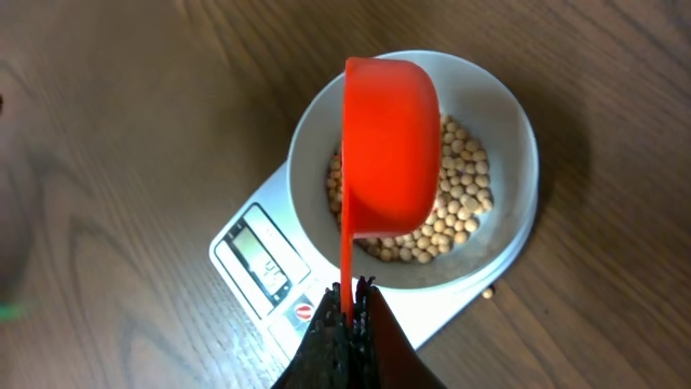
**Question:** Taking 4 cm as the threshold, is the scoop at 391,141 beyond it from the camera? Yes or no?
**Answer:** yes

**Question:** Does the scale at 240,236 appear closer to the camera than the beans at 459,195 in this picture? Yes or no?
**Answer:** no

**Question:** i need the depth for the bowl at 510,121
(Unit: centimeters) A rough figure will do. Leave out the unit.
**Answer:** 16

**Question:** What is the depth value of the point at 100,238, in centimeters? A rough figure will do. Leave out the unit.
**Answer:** 32

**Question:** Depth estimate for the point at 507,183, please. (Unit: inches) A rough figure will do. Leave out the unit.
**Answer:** 7

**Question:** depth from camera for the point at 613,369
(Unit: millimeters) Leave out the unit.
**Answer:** 200

